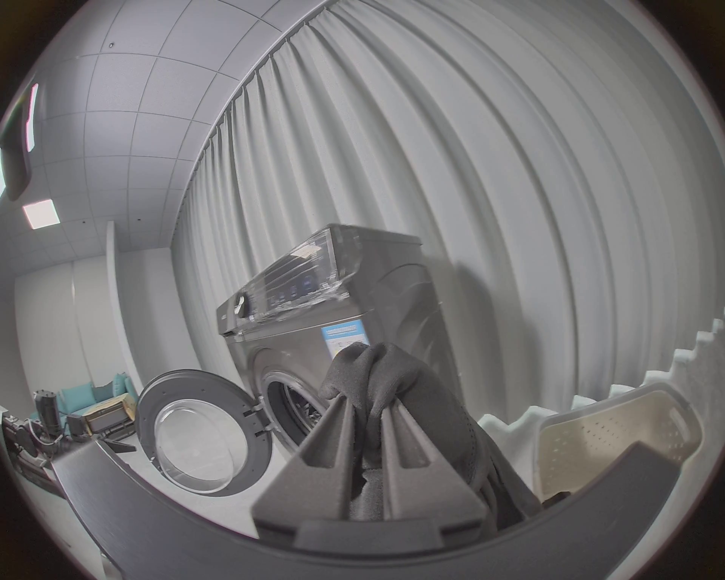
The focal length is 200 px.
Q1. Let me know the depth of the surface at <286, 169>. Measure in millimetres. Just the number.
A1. 1023

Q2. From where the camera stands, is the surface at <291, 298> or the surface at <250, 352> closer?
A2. surface at <291, 298>

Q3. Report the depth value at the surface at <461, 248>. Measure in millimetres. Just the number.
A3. 655

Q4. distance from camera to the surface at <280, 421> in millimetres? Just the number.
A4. 501

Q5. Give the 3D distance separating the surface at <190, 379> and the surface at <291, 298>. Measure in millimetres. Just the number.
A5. 475

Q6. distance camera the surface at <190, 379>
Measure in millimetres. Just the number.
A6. 417

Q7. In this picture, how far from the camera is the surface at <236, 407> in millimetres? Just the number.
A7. 466

